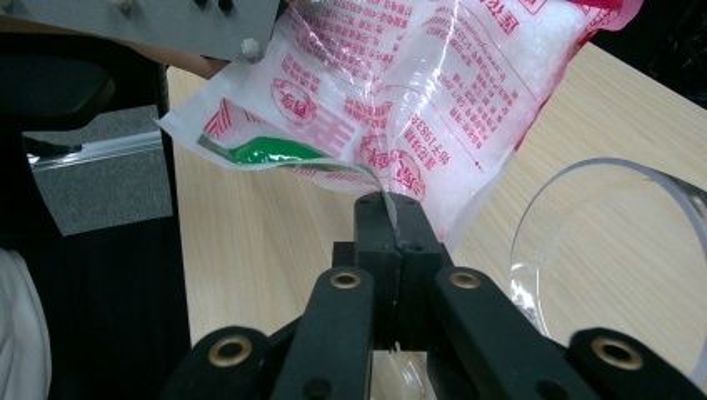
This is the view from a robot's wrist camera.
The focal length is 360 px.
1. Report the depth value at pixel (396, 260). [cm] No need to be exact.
Roughly 8cm from the viewpoint.
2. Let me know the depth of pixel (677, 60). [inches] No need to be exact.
Roughly 57in.
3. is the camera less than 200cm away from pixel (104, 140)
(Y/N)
Y
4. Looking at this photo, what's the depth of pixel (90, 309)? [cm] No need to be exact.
Estimated at 34cm.
